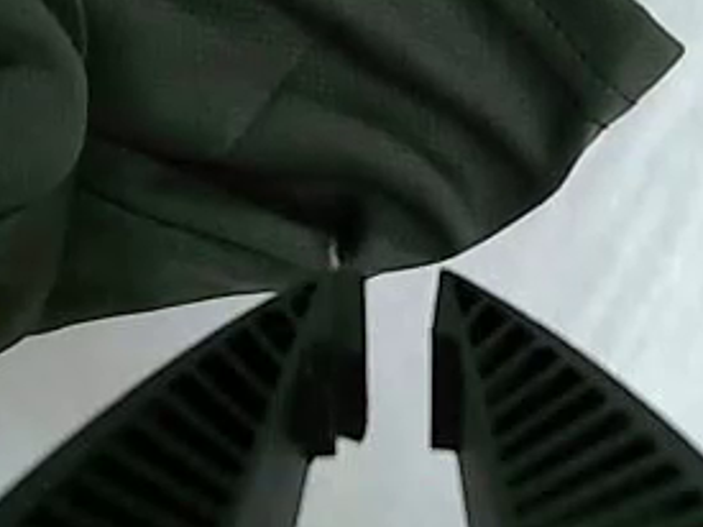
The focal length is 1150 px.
Question: Given pixel 688,382 and pixel 543,78, return the one farther from the camera.
Answer: pixel 688,382

Question: Checking: how far is pixel 336,264 from my camera right now (inches)?
Answer: 8.1

Question: Seen from the camera, which is farther off, pixel 543,52 or pixel 338,489?
Answer: pixel 338,489

Question: If I'm looking through this camera, how far away is pixel 668,461 (inches)?
Answer: 3.9

Question: Work out how far pixel 282,21 is from the camera's viewpoint. Use inches.
Answer: 7.4

